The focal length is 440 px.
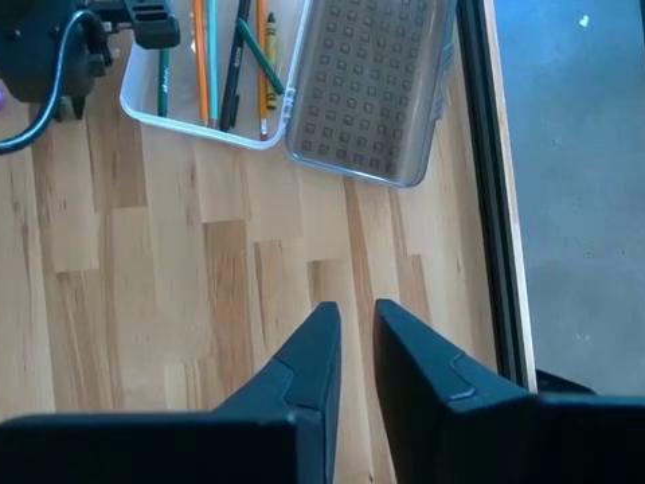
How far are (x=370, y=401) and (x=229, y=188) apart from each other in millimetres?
239

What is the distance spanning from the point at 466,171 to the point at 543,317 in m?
1.162

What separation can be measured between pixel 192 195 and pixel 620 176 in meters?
1.633

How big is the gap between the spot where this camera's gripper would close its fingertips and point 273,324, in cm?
29.7

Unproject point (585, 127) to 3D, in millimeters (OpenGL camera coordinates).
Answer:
(899, 393, -1501)

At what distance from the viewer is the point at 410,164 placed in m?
0.430

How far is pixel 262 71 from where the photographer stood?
401mm

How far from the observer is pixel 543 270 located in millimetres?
1425

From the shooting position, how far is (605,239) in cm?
149.8

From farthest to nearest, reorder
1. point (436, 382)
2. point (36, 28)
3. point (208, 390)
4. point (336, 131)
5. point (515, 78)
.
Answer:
1. point (515, 78)
2. point (336, 131)
3. point (208, 390)
4. point (36, 28)
5. point (436, 382)

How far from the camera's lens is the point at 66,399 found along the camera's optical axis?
35.3 centimetres

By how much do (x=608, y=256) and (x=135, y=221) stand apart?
1602 mm

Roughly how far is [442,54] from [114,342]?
0.411 m

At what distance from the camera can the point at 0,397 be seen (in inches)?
13.45

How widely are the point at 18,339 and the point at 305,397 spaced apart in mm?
384

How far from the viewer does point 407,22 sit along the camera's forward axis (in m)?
0.440

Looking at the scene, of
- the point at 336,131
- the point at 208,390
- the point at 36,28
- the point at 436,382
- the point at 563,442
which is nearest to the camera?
the point at 563,442

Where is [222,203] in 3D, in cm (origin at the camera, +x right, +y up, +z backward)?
(-9.1, 3.5, -39.1)

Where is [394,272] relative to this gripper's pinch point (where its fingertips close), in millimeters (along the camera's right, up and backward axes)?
(62, -11, -316)

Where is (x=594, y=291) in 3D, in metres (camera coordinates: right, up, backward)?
(0.915, -0.166, -1.476)

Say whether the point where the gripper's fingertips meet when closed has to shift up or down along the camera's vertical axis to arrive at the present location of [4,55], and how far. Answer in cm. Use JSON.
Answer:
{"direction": "up", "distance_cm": 11.9}

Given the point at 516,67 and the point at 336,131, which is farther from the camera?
the point at 516,67

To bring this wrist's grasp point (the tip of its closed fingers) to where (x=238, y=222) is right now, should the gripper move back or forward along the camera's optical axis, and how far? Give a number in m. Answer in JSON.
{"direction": "forward", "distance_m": 0.284}

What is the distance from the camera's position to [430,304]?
0.433 meters

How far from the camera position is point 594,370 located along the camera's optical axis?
146.0 centimetres
